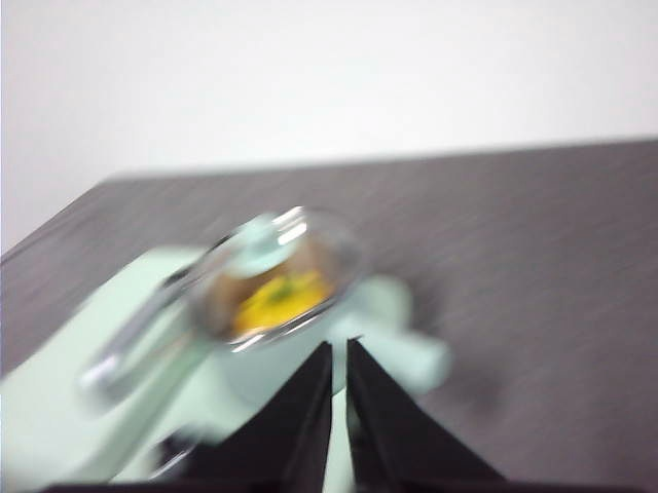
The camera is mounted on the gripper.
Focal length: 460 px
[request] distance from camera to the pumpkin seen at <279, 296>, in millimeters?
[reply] In this image, the depth of the pumpkin seen at <279, 296> is roughly 420 mm.
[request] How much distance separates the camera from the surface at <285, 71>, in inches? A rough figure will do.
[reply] Relative to the camera, the surface at <285, 71> sits at a depth of 31 in.
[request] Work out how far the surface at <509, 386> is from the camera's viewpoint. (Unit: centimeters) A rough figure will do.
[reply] The range from the camera to the surface at <509, 386> is 41 cm.
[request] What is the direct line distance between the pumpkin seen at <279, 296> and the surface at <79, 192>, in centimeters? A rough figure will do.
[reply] The pumpkin seen at <279, 296> and the surface at <79, 192> are 93 cm apart.
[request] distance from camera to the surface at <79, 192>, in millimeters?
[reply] Seen from the camera, the surface at <79, 192> lies at a depth of 1132 mm.
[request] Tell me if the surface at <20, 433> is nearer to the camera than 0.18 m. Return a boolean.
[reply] false
